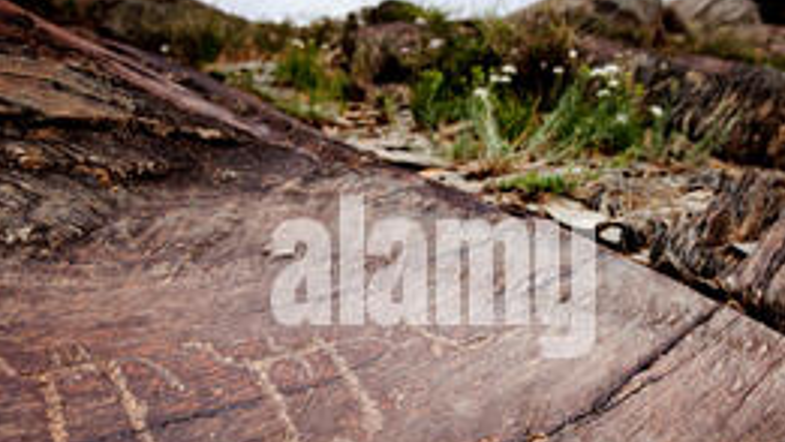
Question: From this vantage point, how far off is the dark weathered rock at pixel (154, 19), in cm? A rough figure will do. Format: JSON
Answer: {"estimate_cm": 424}

